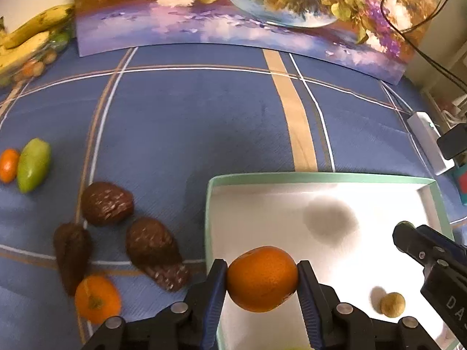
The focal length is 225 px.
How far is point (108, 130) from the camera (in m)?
0.174
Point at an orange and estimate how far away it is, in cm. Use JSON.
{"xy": [262, 279], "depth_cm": 10.0}
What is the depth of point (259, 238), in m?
0.178
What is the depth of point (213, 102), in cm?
21.3
